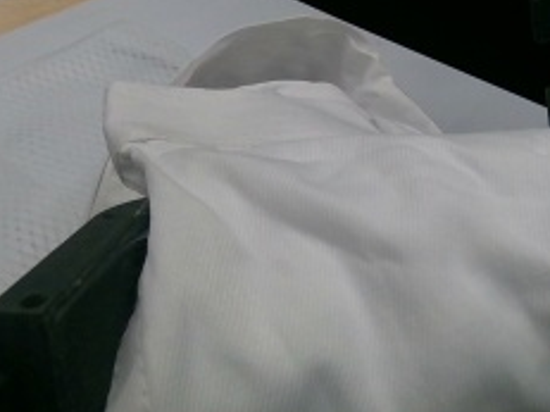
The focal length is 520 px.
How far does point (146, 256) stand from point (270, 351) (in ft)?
0.087

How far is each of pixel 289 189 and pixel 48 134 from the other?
28.5 centimetres

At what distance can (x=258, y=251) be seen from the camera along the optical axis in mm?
76

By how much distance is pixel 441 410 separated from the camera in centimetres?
6.5

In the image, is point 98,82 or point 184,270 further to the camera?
point 98,82

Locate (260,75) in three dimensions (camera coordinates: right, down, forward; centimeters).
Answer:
(-0.6, -6.2, 24.5)

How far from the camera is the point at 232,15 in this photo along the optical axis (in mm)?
428

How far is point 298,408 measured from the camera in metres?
0.068

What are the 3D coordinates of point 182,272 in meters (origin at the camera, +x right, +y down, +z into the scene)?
(-0.013, 0.010, 0.078)

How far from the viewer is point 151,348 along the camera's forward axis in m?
0.075

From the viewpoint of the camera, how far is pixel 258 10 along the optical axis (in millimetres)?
433

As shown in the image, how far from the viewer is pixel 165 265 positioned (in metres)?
0.079

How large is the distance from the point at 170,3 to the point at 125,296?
40.5 cm

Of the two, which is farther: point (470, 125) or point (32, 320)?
point (470, 125)

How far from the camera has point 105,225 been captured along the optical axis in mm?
86

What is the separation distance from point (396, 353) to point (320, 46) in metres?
0.192

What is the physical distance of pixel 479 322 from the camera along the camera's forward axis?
2.56 inches

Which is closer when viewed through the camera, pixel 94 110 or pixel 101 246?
pixel 101 246

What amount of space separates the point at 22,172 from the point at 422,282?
286mm

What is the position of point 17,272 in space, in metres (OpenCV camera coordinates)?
(-0.121, 0.032, 0.260)

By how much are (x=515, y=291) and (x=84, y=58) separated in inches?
14.42
